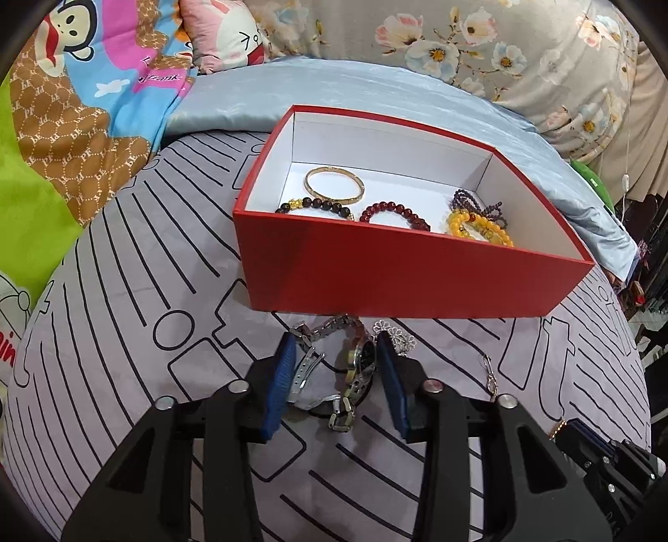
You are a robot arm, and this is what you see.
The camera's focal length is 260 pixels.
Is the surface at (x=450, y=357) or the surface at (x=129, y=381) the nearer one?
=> the surface at (x=129, y=381)
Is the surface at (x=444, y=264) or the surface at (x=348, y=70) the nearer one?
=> the surface at (x=444, y=264)
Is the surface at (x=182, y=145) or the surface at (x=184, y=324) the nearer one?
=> the surface at (x=184, y=324)
